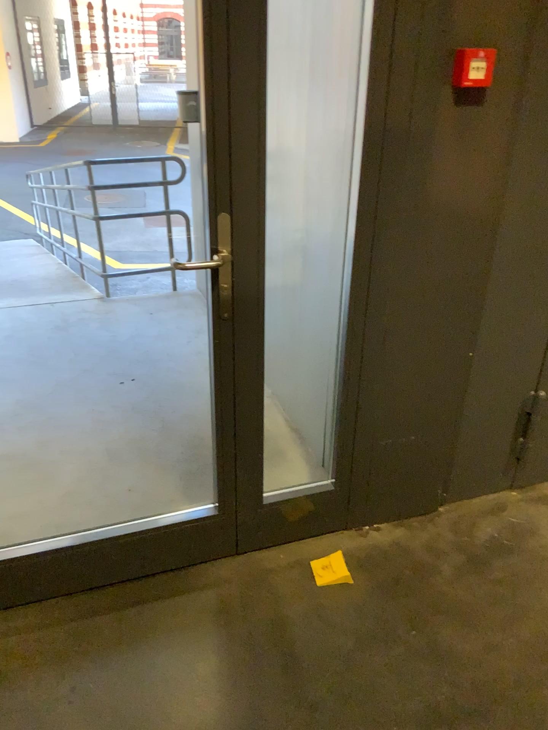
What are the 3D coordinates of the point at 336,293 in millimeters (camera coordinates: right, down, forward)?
(215, -213, 2039)

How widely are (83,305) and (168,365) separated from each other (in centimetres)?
96

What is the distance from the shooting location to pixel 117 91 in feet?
11.1

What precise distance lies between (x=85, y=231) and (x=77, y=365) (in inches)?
32.5

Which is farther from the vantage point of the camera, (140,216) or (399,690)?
(140,216)

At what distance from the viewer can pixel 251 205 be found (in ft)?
5.01

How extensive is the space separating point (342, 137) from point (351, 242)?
0.37 m

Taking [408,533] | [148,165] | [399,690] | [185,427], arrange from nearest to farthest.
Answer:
[399,690], [408,533], [185,427], [148,165]

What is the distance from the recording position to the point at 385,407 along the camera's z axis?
1980 millimetres

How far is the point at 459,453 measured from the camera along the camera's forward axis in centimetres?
224

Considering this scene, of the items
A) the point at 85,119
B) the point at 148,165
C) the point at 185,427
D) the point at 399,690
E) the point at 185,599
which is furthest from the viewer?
the point at 148,165

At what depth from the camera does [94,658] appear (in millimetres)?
1688

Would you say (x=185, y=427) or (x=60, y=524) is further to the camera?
(x=185, y=427)

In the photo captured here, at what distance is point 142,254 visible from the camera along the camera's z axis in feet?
12.5

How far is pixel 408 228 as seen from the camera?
1.71 metres

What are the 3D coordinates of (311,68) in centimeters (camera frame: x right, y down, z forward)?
(13, -95, 200)

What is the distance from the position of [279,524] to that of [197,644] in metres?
0.48

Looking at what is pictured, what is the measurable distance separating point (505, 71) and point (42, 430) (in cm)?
224

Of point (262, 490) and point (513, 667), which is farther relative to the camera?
point (262, 490)

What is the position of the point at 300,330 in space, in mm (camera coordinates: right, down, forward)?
(107, -105, 2416)

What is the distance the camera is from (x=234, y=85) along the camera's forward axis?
4.54 feet

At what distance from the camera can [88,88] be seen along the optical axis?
3.36 metres

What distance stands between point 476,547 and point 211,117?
5.37ft
